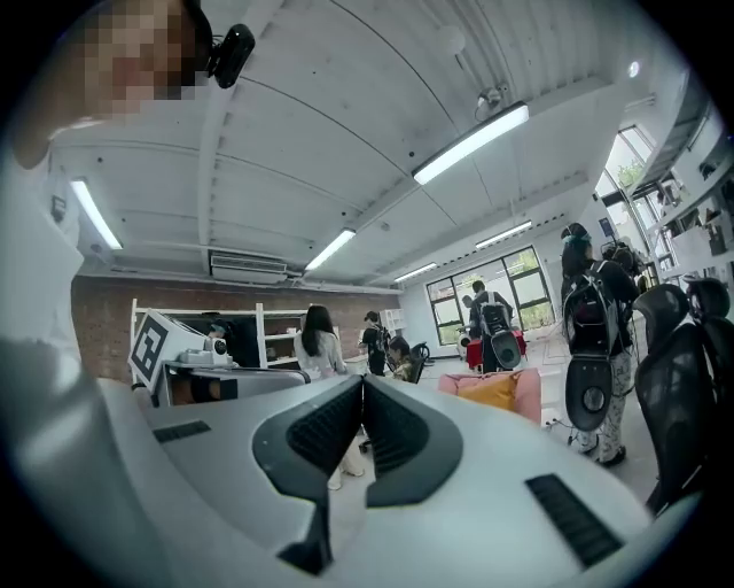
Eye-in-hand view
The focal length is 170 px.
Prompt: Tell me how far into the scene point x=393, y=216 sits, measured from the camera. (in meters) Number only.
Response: 2.58

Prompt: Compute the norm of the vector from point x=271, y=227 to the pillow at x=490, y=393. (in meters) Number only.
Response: 2.95

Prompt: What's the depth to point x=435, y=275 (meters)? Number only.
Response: 5.58

